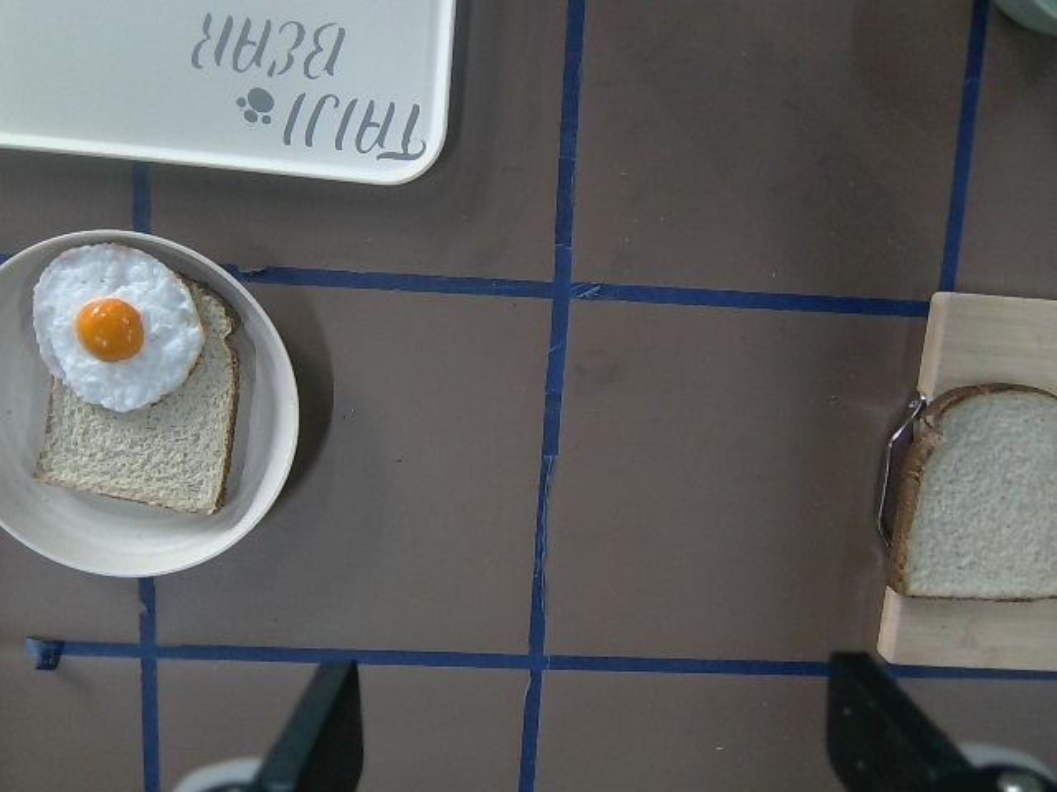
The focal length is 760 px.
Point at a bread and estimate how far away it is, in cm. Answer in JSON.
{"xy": [975, 527], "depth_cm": 46.7}
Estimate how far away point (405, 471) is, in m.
0.472
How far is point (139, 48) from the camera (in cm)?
42.6
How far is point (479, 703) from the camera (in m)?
0.499
